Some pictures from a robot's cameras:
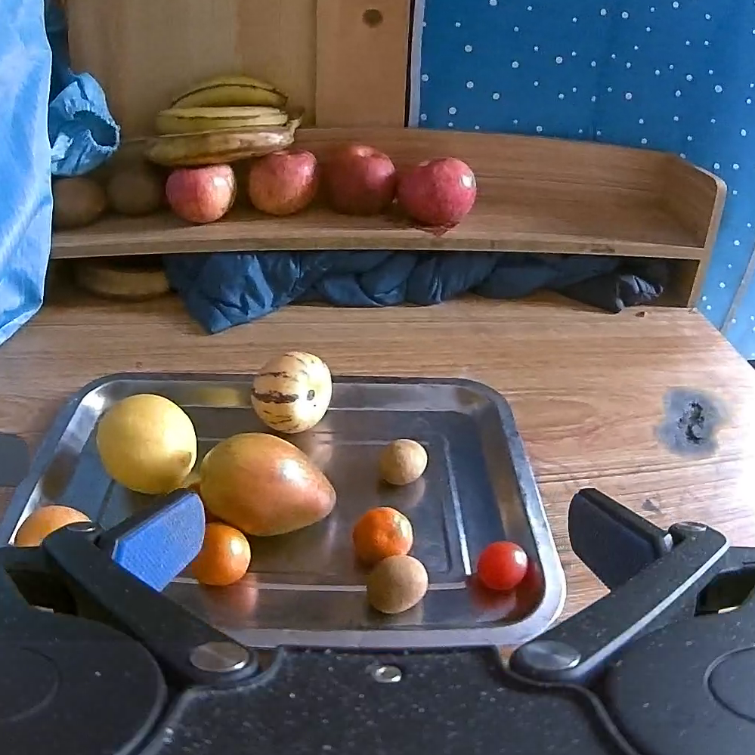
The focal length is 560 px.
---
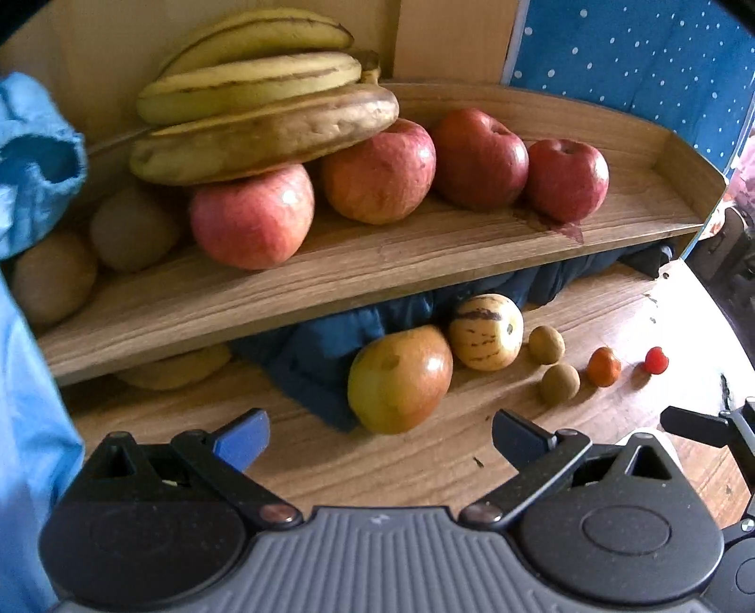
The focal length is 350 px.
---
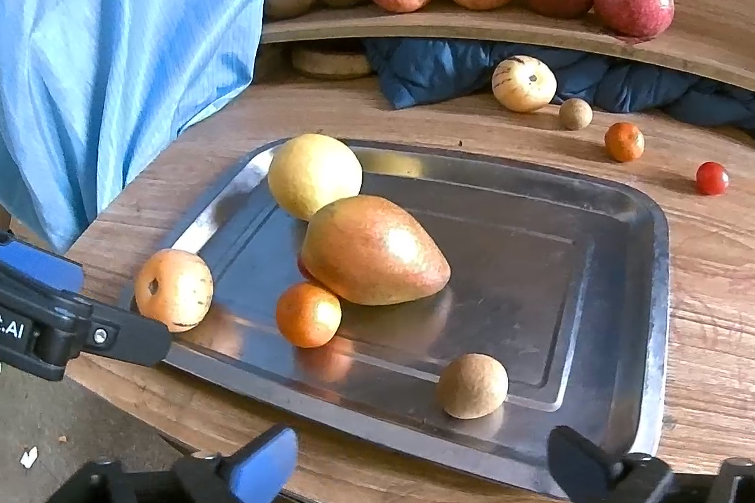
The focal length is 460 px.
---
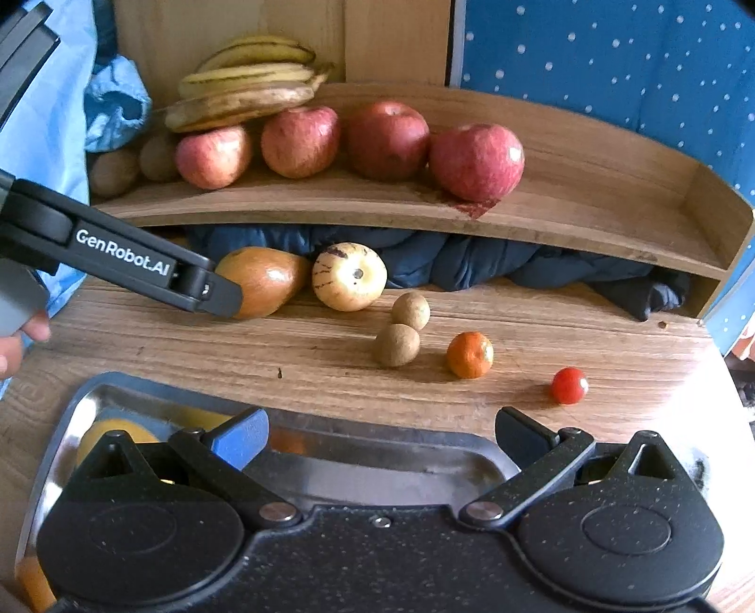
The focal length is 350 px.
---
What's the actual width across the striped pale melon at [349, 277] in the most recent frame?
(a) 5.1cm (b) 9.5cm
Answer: (a) 5.1cm
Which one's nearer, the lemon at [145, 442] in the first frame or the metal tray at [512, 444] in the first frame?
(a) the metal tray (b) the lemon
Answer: (b) the lemon
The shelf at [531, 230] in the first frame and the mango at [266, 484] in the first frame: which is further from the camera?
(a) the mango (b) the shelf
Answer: (b) the shelf
